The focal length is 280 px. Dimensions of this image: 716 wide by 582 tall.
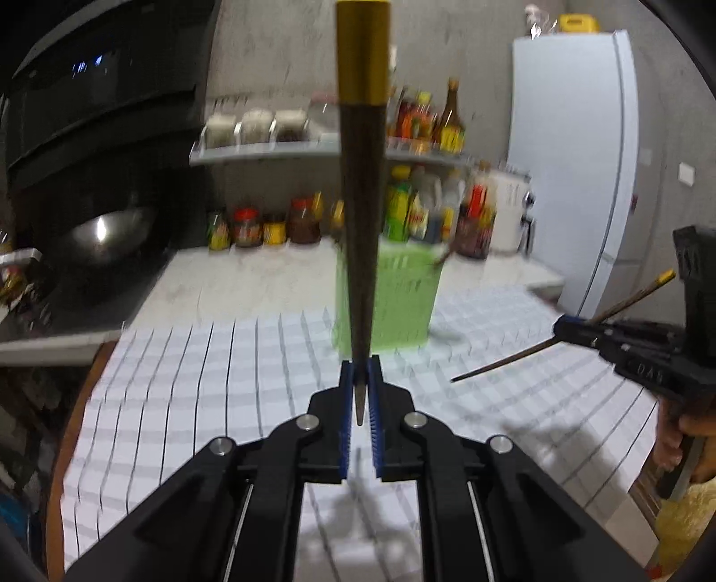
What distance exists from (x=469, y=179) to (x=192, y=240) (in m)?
0.859

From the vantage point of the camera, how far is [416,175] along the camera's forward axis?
0.787 meters

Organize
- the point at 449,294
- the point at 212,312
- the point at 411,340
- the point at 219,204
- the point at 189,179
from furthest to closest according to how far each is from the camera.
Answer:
1. the point at 219,204
2. the point at 189,179
3. the point at 449,294
4. the point at 212,312
5. the point at 411,340

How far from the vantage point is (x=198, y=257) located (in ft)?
2.279

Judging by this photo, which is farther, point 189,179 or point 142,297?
point 189,179

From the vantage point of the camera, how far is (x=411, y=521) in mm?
186

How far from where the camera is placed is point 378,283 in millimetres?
340

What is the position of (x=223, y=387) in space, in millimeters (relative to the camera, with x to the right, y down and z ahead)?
(-168, 109, 307)

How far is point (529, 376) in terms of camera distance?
35.3cm

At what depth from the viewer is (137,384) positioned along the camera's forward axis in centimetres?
28.1

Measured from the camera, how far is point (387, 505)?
0.663 ft

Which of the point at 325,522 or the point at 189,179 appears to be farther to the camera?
the point at 189,179

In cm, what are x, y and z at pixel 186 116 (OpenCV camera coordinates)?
(-45.8, -49.8, 50.7)

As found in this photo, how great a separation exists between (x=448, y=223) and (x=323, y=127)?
1.604 feet

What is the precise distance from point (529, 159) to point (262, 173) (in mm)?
932

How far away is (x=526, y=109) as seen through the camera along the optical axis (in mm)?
705

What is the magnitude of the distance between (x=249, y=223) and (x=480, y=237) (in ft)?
2.157

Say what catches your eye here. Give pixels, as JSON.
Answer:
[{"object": "white fridge", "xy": [577, 157]}, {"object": "dark chopstick", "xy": [360, 224]}]
